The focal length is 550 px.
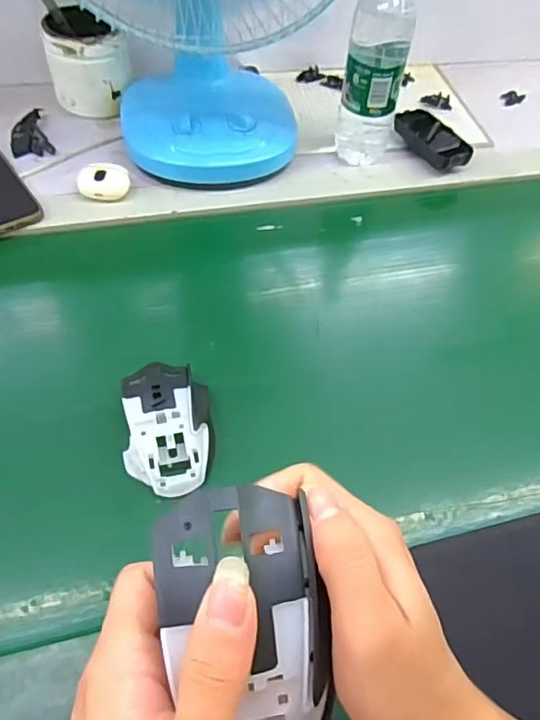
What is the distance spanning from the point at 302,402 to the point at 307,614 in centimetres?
70.3

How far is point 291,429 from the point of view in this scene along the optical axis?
0.907 meters

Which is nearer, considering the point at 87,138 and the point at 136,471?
the point at 136,471

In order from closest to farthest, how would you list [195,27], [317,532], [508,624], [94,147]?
[317,532]
[508,624]
[195,27]
[94,147]

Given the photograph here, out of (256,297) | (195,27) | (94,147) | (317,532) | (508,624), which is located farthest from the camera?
(256,297)

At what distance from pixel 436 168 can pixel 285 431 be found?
1.497 feet

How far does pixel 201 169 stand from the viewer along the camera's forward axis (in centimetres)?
61.3

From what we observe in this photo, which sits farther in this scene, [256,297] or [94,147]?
[256,297]

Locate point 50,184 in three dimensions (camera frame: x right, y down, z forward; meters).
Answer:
(-0.239, -0.189, 0.623)

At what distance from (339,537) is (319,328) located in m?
0.676

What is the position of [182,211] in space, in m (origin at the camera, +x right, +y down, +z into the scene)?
(-0.094, -0.157, 0.608)

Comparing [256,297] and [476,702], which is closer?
[476,702]

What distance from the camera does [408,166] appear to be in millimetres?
690

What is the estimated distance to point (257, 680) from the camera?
0.186 m

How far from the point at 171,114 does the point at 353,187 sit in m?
0.216

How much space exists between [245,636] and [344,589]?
0.130 ft

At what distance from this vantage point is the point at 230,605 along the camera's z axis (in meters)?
0.176

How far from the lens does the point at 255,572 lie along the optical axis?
0.195 m

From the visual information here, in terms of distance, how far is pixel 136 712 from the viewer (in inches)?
6.71

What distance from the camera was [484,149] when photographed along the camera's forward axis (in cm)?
71.0

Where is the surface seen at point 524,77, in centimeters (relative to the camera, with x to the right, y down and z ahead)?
(37.8, -41.5, 83.7)

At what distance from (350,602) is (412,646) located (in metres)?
0.027

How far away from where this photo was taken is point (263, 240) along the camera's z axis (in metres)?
0.851
